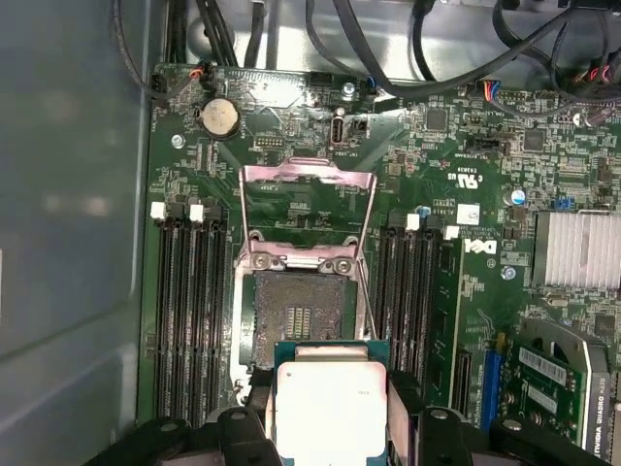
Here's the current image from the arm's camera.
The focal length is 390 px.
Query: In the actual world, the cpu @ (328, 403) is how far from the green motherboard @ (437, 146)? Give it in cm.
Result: about 15.4 cm
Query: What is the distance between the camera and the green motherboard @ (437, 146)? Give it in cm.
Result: about 22.2 cm
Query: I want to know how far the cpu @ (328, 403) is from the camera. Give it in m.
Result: about 0.147 m
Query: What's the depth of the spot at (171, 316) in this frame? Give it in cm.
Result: about 22.1 cm
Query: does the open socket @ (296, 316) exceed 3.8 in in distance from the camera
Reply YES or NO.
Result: YES
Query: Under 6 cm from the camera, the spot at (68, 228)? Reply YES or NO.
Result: NO
